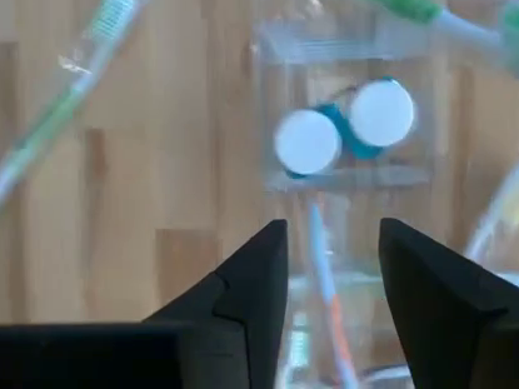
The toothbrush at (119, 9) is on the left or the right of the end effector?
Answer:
Left, I think.
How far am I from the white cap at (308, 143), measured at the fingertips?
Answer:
Distance is 4.0 cm.
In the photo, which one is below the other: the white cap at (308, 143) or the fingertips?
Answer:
In the photo, the fingertips are below the white cap at (308, 143).
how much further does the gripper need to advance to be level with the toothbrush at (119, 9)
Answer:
Roughly 15.5 cm ahead of the tips.
